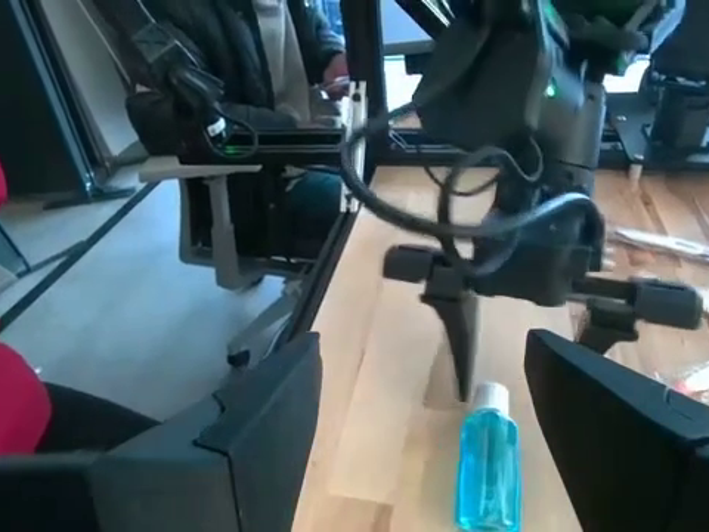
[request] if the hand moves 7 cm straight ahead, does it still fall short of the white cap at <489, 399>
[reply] Yep
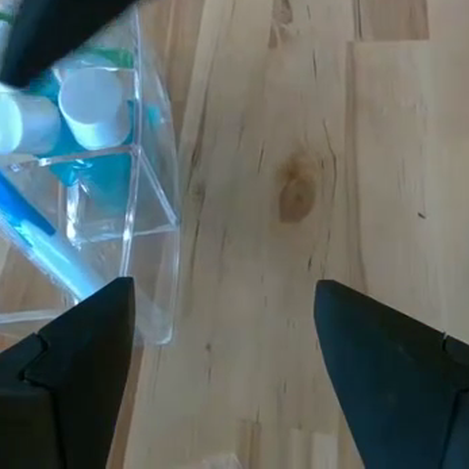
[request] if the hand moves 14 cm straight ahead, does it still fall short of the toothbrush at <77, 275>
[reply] Nope
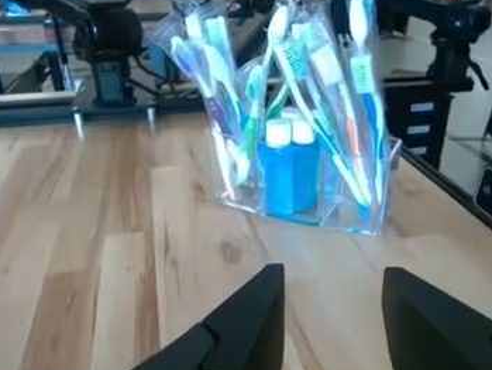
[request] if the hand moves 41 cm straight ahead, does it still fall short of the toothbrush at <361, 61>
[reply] Nope
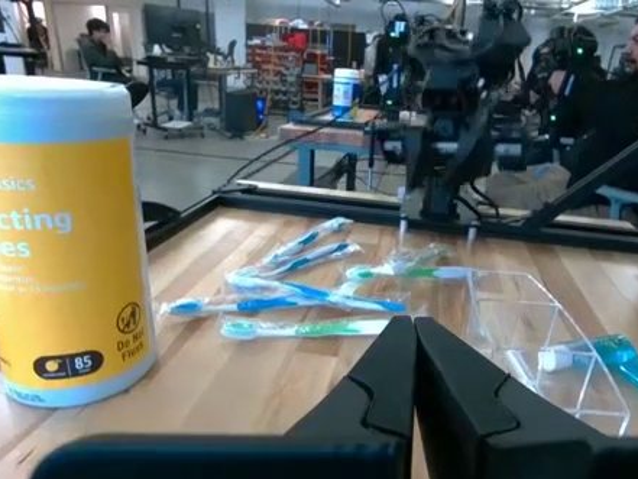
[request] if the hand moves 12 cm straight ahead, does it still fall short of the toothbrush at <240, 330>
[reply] Yep
